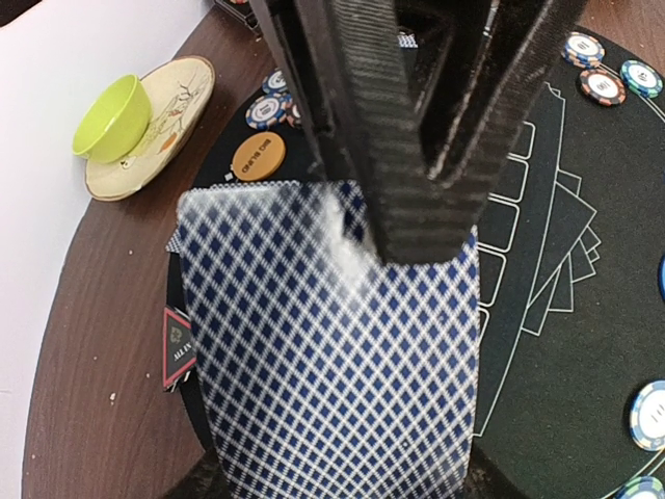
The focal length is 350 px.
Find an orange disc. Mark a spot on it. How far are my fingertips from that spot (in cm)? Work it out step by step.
Where the fingertips would meet: at (345, 441), depth ≈ 9.3 cm
Orange disc: at (260, 156), depth ≈ 27.3 cm
Forward = object depth − fingertip depth = 27.3 − 9.3 = 18.0 cm
Right of the fingertips ≈ -6.8 cm
Down from the fingertips ≈ -13.8 cm
Total distance = √(forward² + right² + down²) = √(18.0² + (-6.8)² + (-13.8)²) = 23.7 cm
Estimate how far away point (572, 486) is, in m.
0.140
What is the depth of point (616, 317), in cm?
16.2
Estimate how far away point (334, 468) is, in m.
0.066
